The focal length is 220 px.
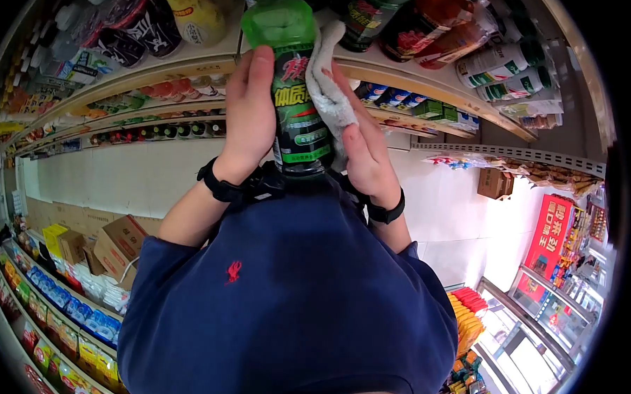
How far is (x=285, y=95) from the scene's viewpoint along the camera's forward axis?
0.18 m

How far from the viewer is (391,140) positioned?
3.976 feet

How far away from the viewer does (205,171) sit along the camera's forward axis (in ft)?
0.75

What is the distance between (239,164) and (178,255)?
0.16 m

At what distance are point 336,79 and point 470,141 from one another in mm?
1005

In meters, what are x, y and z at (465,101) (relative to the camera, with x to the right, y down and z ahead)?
(0.531, -0.321, 0.557)

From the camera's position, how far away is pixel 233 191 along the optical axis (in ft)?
0.80

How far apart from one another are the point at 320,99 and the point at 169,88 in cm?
56.2

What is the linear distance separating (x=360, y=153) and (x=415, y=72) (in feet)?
0.84

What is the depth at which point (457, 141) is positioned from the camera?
37.09 inches

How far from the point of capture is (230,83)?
0.610 feet

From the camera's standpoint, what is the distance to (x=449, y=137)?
1022mm

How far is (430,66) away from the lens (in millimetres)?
297

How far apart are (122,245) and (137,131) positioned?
785 millimetres

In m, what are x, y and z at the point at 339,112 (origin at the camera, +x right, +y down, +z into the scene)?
(0.020, -0.066, 0.160)

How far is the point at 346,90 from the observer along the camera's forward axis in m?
0.21

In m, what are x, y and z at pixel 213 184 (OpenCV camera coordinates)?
(-0.121, -0.015, 0.237)
